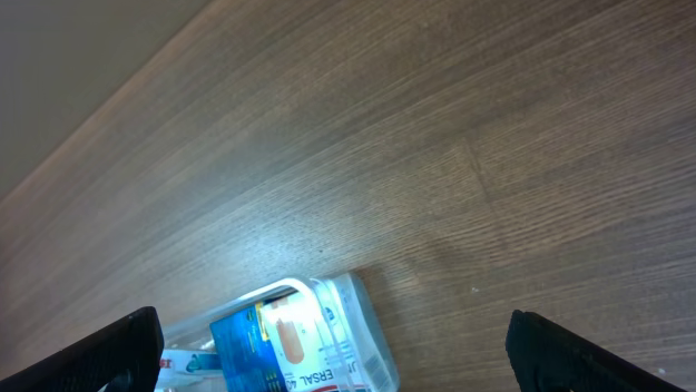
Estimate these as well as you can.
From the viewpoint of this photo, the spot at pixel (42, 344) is 22.3 inches away.
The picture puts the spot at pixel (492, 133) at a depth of 11.0 inches.
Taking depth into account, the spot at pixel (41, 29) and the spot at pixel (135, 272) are 11.8 inches apart.
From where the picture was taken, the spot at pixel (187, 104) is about 17.0 inches away.
